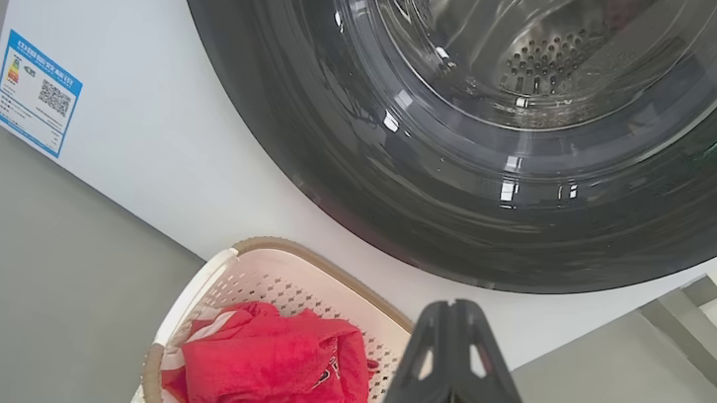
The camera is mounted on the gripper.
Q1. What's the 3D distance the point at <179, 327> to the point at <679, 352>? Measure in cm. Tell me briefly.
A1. Roughly 167.4 cm.

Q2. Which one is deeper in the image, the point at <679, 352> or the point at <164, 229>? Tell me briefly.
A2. The point at <679, 352> is the more distant one.

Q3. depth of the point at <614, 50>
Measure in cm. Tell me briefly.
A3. Looks like 35.9 cm.

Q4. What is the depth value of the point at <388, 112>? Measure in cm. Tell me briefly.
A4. 41.7 cm from the camera.

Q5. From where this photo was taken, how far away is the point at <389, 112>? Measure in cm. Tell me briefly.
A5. It's about 41.7 cm away.

